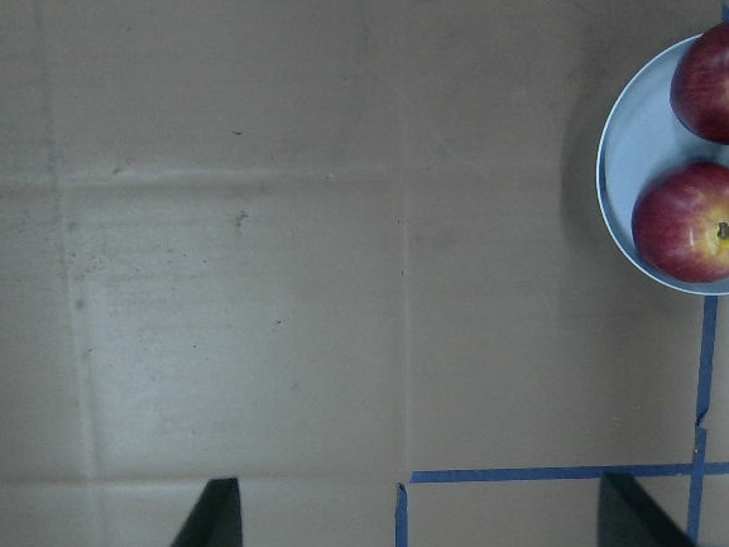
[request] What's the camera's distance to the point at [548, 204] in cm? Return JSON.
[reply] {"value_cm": 43.2}
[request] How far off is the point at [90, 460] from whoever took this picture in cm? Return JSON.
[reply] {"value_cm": 46.1}
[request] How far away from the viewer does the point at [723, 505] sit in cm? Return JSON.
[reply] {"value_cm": 47.3}
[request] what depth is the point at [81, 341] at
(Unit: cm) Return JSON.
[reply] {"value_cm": 44.6}
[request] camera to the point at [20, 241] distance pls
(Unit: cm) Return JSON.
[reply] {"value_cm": 43.4}
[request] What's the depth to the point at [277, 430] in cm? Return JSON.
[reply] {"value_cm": 45.8}
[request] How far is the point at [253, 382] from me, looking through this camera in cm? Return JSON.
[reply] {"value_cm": 45.2}
